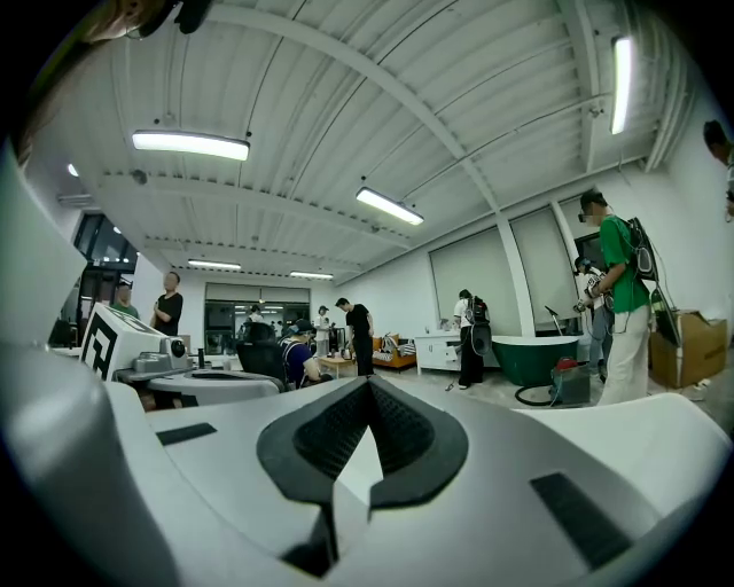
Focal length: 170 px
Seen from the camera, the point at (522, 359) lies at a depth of 172 cm.
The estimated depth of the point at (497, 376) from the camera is 223 cm.
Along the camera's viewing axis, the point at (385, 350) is 390 cm out.
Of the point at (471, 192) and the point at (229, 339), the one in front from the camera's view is the point at (471, 192).
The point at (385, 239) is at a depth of 332 cm.
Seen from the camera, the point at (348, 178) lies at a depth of 203 cm.
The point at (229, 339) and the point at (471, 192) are 701 cm apart.
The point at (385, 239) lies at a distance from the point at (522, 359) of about 300 cm.
